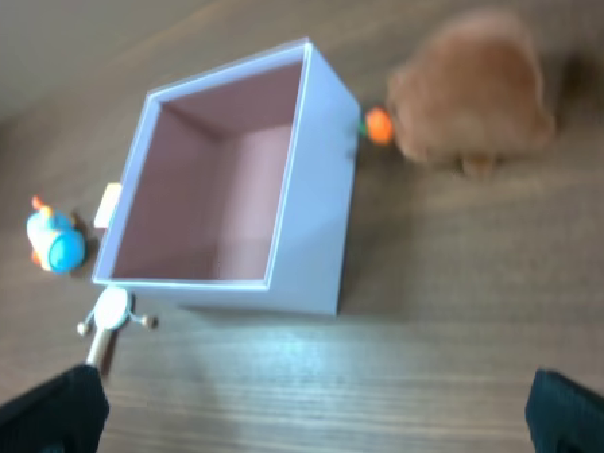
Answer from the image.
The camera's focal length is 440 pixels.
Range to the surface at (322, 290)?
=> 32.3 centimetres
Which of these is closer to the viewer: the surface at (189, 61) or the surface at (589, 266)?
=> the surface at (589, 266)
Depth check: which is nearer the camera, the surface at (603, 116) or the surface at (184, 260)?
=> the surface at (603, 116)
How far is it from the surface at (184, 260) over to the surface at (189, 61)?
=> 30.3 centimetres
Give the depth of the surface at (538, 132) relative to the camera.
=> 28.4 centimetres
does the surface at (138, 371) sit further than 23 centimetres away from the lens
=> yep
